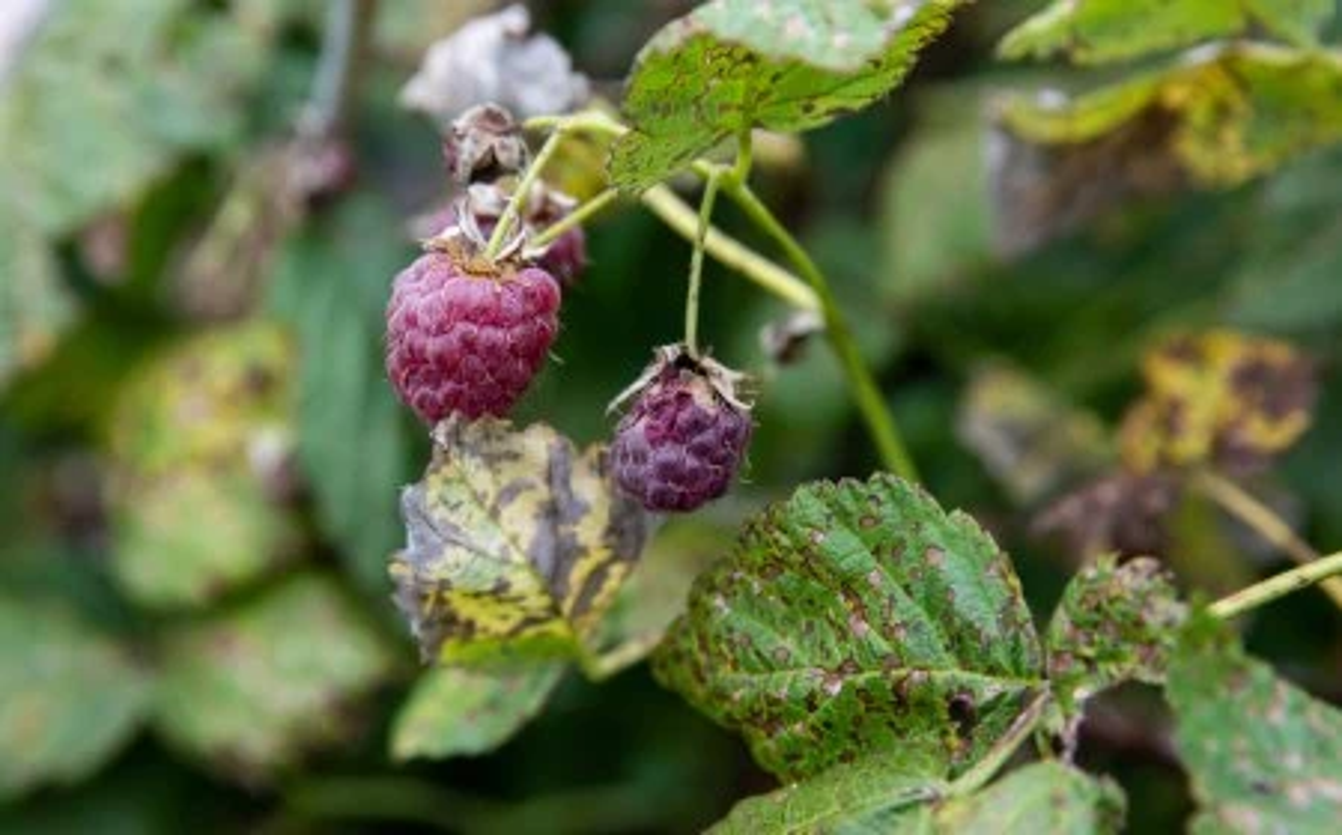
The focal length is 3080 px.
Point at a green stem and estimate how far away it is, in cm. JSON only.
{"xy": [836, 335], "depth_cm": 36.3}
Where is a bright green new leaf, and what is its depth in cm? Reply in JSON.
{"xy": [857, 630], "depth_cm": 30.9}
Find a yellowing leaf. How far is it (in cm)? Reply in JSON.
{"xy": [511, 544], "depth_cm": 33.3}
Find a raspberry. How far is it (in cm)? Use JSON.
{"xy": [466, 332], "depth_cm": 30.5}
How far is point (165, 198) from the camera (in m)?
0.524
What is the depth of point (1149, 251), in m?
0.511
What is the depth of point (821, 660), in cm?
31.1
